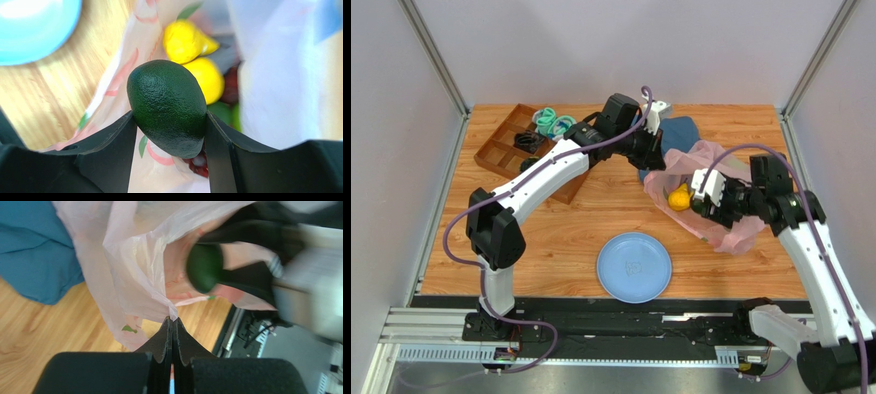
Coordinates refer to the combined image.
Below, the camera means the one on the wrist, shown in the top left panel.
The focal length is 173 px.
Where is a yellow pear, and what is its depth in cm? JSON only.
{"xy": [185, 40], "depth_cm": 25.1}
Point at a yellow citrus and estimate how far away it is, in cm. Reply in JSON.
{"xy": [209, 76], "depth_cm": 25.7}
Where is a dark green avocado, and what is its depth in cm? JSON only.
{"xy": [167, 106], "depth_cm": 11.4}
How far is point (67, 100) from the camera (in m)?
0.27
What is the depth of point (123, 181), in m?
0.11
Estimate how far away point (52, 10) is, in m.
0.23
